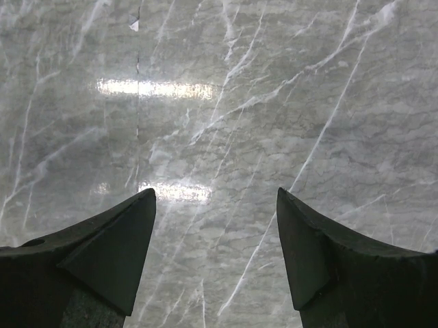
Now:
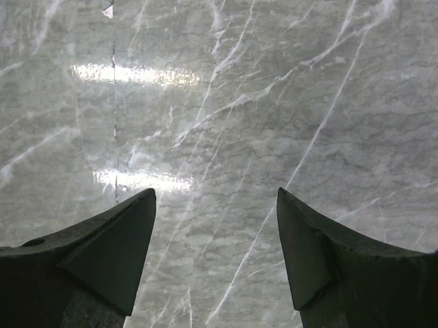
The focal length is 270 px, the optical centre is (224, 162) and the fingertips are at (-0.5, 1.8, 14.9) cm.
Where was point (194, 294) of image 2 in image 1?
[206, 286]
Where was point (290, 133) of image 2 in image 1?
[297, 132]
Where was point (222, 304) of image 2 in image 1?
[233, 296]
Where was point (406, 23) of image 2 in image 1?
[405, 29]
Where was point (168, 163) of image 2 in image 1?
[184, 160]
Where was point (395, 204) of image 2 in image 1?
[401, 200]
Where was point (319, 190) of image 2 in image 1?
[325, 186]
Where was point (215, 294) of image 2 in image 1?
[226, 286]
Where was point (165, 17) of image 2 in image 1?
[183, 29]
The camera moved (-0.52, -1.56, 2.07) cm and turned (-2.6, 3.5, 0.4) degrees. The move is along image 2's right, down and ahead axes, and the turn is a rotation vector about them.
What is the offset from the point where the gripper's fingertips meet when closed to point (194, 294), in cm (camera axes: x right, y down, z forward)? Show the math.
Same point in image 1: (206, 286)
Lens distortion: small
With the camera's turn undone = (206, 286) rotated by (2.6, -3.5, -0.4) degrees = (191, 272)
Parallax in y = 272 - 294 = -22 px
Pixels from centre = 272 - 162 = 110 px
Depth = (focal length * move down - pixels from centre * move ahead) / parallax = (270 * (-1.56) - 110 * 2.07) / (-22) = (-421.2 - 227.7) / (-22) = -648.9 / (-22) = 29.5 cm
Right of the camera ≈ -3.3 cm
Down from the camera ≈ 14.6 cm
From the fingertips = (right, down, depth) - fingertips = (-3.3, 14.6, 29.5) - (-0.5, 1.8, 14.9) = (-2.8, 12.8, 14.6) cm
Between the fingers? no
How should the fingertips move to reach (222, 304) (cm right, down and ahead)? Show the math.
Same point in image 1: (233, 296)
Lens distortion: small
With the camera's turn undone = (233, 296) rotated by (2.6, -3.5, -0.4) degrees = (217, 281)
Parallax in y = 281 - 304 = -23 px
Pixels from centre = 281 - 162 = 119 px
Depth = (focal length * move down - pixels from centre * move ahead) / parallax = (270 * (-1.56) - 119 * 2.07) / (-23) = (-421.2 - 246.33) / (-23) = -667.53 / (-23) = 29.0 cm
Right of the camera = (x - centre x) * depth / focal length = (222 - 224) * 29.0 / 270 = -0.2 cm
Down from the camera = (y - centre y) * depth / focal length = (304 - 162) * 29.0 / 270 = 15.3 cm
From the fingertips = (right, down, depth) - fingertips = (-0.2, 15.3, 29.0) - (-0.5, 1.8, 14.9) = (0.3, 13.5, 14.1) cm
Between the fingers? no
